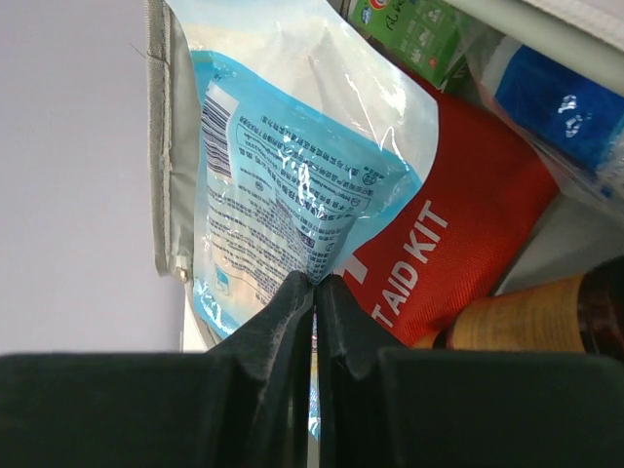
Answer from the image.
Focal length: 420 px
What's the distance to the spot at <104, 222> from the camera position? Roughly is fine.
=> That's 0.50 m.
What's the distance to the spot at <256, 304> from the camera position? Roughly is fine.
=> That's 0.17 m.
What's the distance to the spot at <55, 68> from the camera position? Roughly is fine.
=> That's 0.36 m.
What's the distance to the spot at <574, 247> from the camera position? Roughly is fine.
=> That's 0.14 m.
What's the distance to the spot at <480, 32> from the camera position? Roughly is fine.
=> That's 0.13 m.
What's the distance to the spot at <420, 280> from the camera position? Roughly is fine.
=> That's 0.18 m.
